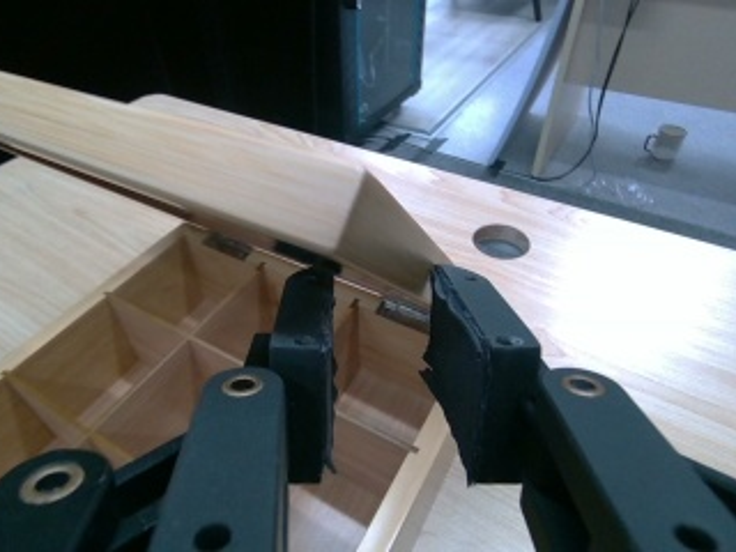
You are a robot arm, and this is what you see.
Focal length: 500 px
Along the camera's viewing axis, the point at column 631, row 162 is 183 centimetres out.
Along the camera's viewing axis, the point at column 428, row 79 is 239 centimetres out.
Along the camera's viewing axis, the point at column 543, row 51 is 162 centimetres out.
